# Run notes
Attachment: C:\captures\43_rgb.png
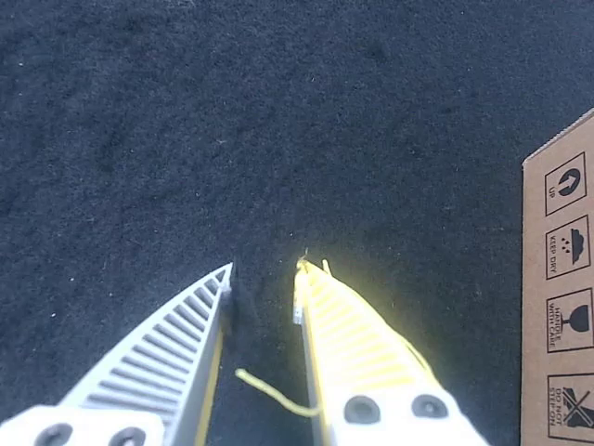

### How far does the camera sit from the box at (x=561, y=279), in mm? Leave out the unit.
181

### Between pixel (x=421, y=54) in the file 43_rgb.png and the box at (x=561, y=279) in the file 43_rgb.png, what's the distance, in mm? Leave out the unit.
144

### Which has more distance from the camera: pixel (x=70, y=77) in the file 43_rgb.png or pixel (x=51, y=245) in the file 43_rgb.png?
pixel (x=70, y=77) in the file 43_rgb.png

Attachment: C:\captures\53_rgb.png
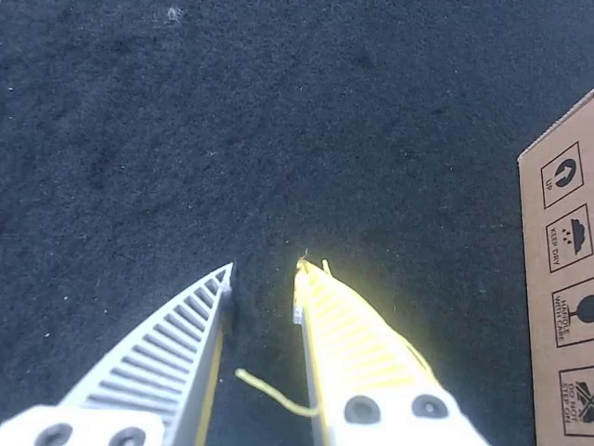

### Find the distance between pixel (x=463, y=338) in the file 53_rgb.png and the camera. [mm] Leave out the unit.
182

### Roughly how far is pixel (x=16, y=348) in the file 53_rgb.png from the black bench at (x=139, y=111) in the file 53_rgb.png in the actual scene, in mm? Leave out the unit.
115

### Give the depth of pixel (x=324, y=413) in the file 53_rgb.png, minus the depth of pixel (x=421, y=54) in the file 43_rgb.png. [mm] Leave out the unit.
-172

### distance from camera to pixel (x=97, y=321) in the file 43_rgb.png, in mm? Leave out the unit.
164

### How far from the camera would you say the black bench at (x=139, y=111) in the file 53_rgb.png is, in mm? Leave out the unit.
205

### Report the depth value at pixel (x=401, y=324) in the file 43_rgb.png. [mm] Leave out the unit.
185

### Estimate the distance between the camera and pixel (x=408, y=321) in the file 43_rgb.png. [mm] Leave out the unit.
186

